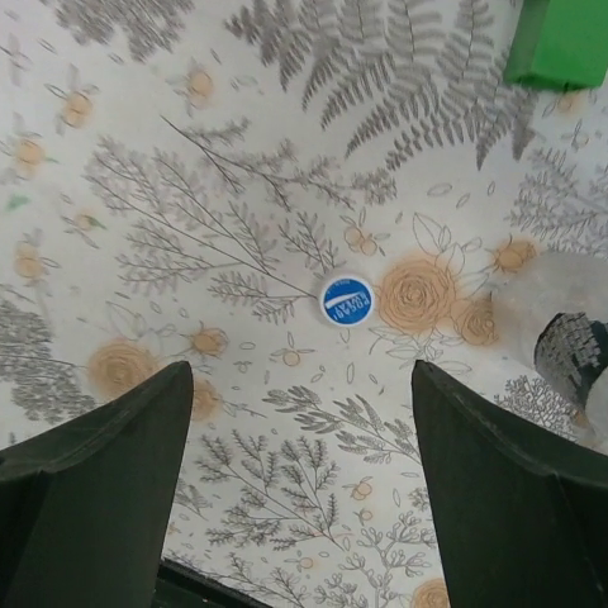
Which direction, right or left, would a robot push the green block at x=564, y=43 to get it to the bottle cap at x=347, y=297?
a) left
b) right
a)

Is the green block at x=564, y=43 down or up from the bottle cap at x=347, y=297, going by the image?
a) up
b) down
a)

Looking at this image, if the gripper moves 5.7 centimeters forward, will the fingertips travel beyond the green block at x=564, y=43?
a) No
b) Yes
a)

